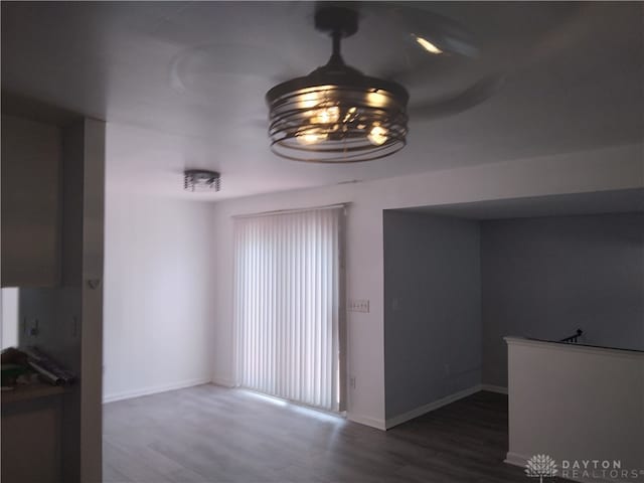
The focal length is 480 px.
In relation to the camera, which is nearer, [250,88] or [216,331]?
[250,88]

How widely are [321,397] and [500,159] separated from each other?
9.90 ft

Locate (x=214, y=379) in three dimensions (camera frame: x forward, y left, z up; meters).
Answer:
(6.50, 1.44, -1.85)

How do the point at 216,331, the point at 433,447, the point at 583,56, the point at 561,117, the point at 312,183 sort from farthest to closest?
the point at 216,331
the point at 312,183
the point at 433,447
the point at 561,117
the point at 583,56

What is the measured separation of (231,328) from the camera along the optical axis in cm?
629

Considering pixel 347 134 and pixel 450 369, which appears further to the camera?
pixel 450 369

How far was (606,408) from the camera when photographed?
3.46m

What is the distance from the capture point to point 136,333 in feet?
19.1

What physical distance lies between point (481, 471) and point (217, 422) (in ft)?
8.32

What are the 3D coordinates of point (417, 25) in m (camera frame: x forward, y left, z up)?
(1.63, -0.32, 0.73)

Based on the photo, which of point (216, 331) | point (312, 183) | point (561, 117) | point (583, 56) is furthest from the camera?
point (216, 331)

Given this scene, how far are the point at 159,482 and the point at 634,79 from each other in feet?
12.5

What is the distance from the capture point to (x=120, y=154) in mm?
3609

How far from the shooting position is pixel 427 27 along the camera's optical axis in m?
1.65

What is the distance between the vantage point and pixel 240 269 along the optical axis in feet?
20.3

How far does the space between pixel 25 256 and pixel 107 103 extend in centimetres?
104

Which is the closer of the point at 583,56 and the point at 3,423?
the point at 583,56

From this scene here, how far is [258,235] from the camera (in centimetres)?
595

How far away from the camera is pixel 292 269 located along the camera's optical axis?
553cm

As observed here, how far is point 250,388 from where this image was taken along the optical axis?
6.01m

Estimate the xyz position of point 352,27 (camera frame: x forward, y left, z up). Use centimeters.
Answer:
(164, -10, 72)

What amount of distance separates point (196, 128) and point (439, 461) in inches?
123

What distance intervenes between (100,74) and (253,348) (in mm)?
4397
